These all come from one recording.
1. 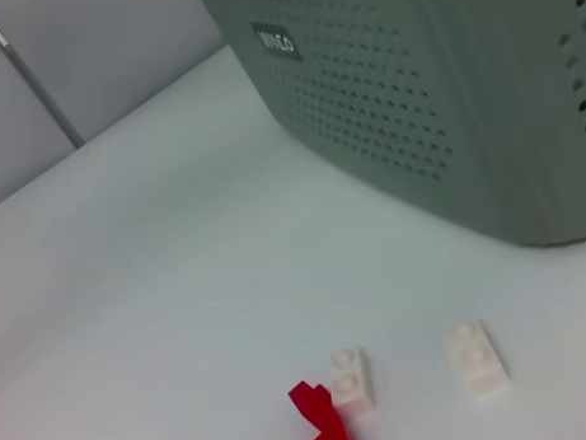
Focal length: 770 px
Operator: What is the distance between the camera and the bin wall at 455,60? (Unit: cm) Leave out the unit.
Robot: 29
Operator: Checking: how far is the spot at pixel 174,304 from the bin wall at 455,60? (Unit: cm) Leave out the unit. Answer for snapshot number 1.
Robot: 25
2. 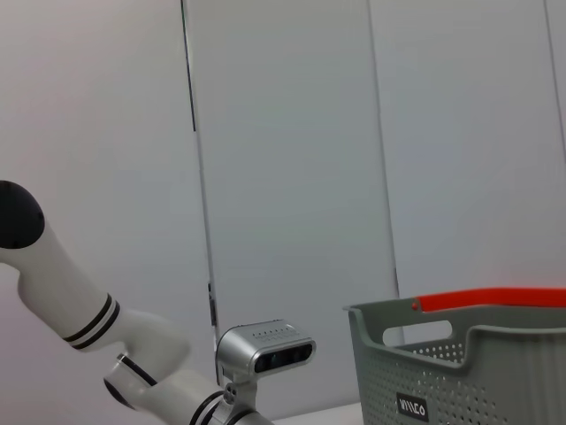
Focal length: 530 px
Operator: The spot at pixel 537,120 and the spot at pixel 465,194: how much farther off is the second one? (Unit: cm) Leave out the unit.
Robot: 12
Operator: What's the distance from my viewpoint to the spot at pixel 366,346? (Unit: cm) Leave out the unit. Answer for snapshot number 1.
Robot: 36
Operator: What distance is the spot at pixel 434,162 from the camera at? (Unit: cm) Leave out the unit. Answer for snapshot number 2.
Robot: 89
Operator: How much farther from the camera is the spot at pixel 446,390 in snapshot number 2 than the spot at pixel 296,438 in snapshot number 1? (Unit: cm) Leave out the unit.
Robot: 16
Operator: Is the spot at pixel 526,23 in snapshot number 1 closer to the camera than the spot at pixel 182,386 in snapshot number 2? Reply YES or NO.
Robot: YES
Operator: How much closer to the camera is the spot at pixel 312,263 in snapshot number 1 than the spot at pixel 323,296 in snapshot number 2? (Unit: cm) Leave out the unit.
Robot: 52
